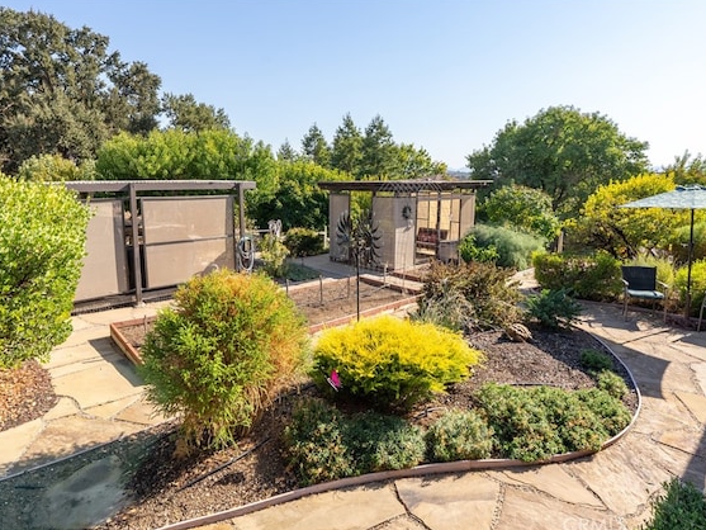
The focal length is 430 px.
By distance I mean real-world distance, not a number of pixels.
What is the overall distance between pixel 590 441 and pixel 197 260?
298 inches

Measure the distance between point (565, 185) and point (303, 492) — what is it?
2150 centimetres

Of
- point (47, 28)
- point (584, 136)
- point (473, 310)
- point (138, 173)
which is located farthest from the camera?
point (47, 28)

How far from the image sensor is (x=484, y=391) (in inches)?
152

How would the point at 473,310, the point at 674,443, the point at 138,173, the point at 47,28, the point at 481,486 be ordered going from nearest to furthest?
the point at 481,486
the point at 674,443
the point at 473,310
the point at 138,173
the point at 47,28

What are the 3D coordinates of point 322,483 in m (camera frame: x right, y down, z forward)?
(-0.21, 1.50, 2.94)

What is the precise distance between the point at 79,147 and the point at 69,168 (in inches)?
316

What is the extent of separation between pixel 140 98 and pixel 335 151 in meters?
13.6

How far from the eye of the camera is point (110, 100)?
87.6 feet

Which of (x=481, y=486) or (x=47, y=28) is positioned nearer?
(x=481, y=486)

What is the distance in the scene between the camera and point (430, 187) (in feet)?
35.8

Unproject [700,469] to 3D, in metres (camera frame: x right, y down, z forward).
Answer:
(2.61, 1.54, 3.32)

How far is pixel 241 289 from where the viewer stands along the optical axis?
10.5ft

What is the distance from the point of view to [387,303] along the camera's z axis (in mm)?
7963

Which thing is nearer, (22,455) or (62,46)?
(22,455)

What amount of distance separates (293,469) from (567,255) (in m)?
7.89

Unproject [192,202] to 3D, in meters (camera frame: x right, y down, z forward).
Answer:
(-3.26, -1.27, 8.56)

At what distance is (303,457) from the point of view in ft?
9.95

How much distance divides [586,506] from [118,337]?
5.74 metres

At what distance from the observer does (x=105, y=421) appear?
13.3ft

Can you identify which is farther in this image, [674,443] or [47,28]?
[47,28]

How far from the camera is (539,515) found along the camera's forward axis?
2746mm

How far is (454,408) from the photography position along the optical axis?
374 cm
